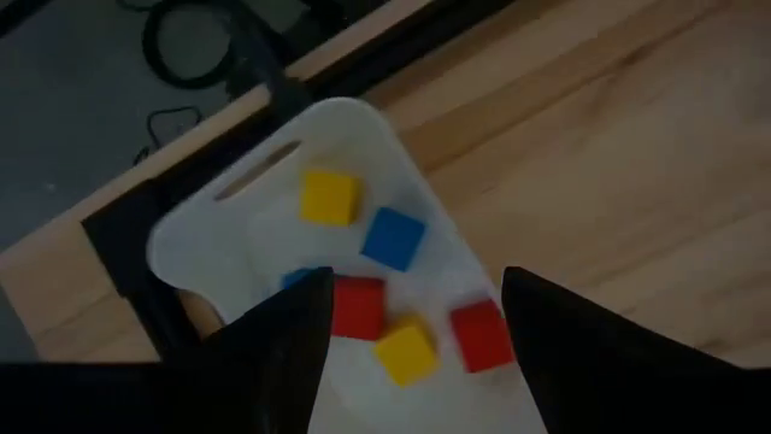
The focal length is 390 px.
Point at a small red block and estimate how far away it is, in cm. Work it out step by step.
Location: (477, 321)
Edge pixels: (472, 305), (492, 367)
Size in pixels = √((492 − 472)² + (367 − 305)²) = 65 px
Real size ≈ 3.8 cm
Depth = focal length × real size / size in pixels = 390 × 3.8 / 65 = 22.8 cm
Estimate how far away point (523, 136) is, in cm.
24.4
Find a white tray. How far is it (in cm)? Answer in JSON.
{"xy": [231, 240], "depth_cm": 26.9}
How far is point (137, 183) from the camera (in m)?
0.271
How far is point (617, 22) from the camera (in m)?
0.231
